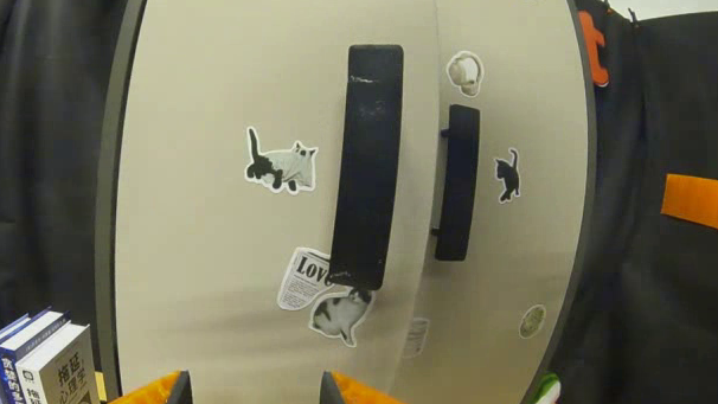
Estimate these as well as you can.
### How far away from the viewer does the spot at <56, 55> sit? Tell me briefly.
Maybe 19.2 inches.

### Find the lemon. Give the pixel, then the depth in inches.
This image doesn't seem to have a lemon in it.

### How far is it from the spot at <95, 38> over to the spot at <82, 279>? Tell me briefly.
About 20.7 inches apart.

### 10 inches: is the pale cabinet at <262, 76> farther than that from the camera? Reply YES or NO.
NO

